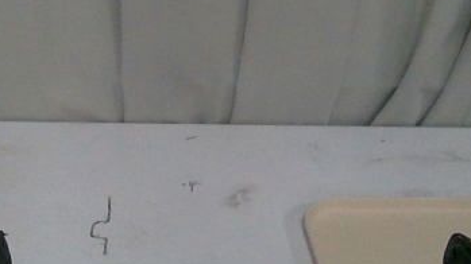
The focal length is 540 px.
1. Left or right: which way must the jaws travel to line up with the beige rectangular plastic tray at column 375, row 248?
right
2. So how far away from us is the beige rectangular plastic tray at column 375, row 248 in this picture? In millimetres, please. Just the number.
448
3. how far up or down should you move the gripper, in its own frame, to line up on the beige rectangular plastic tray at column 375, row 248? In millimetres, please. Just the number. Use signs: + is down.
+251
